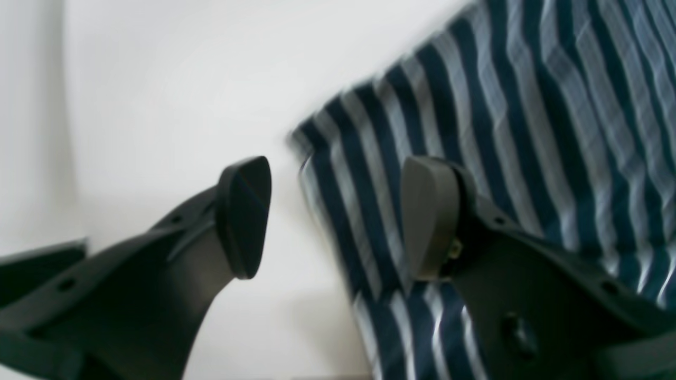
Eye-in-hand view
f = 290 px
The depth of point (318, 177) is 25.5cm.
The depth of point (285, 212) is 26.1cm.
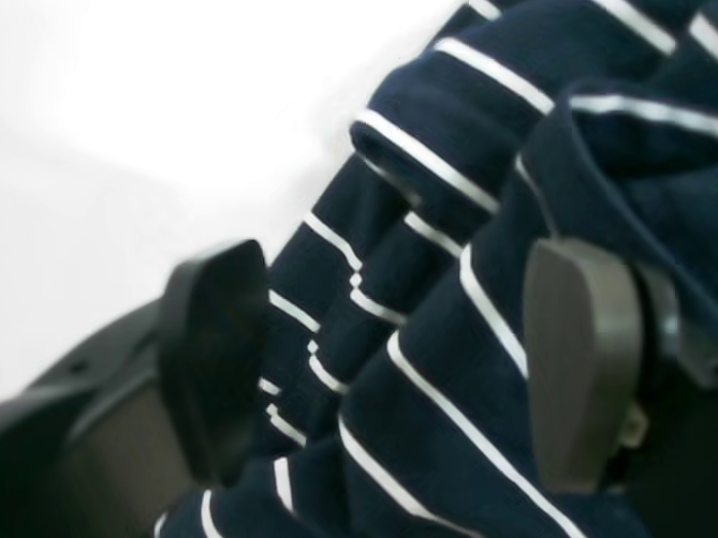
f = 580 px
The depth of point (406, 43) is 17.9cm.
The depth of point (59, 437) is 6.9cm.
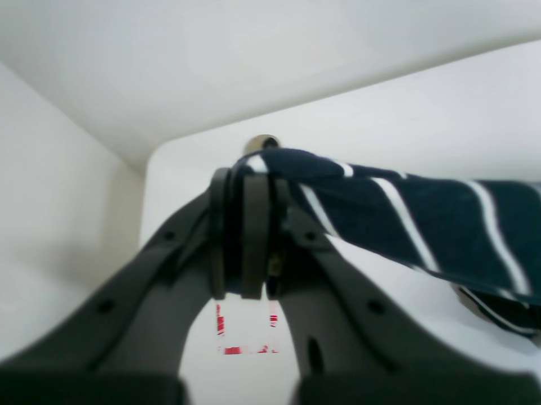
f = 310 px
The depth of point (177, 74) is 49.7cm.
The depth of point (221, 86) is 52.9cm.
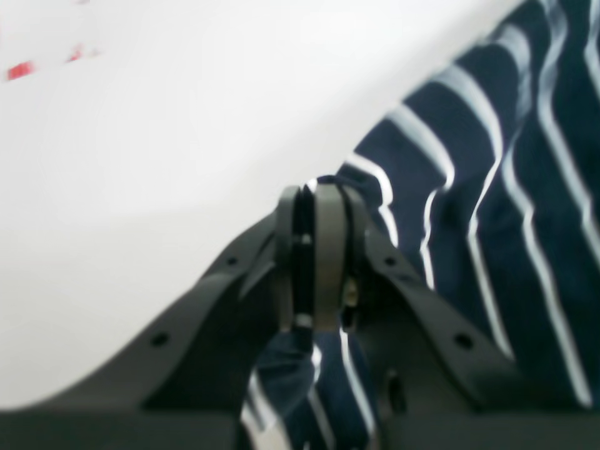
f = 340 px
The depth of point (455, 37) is 15.6cm.
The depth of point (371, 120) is 16.9cm.
